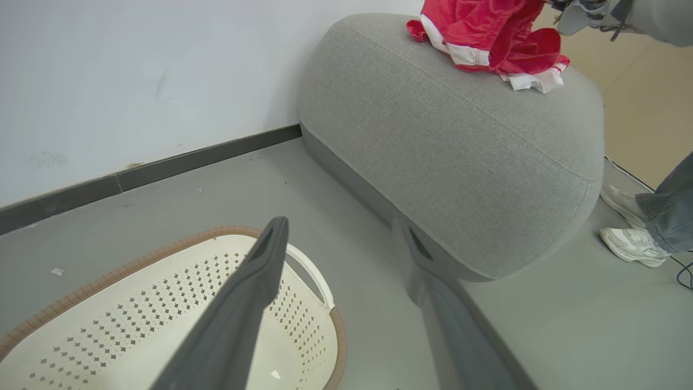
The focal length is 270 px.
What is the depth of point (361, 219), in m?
0.614
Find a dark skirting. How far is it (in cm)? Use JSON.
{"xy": [163, 168], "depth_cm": 51.0}
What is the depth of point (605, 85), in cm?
137.3
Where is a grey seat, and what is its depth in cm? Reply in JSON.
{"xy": [459, 151], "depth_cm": 39.4}
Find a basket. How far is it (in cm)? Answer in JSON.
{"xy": [135, 336], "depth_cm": 31.5}
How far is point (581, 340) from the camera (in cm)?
57.9
